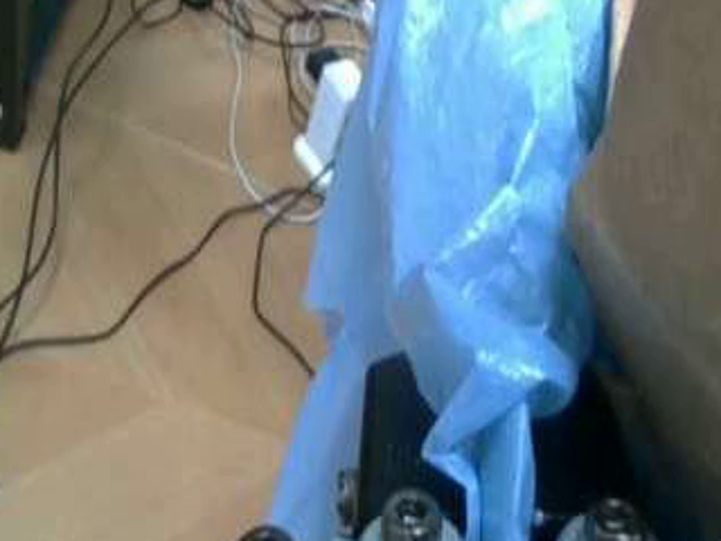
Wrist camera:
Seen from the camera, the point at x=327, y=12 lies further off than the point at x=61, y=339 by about 661 mm.
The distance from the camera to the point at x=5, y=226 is 1135 mm.
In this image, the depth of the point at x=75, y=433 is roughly 998 mm.
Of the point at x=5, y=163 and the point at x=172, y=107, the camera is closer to the point at x=5, y=163.
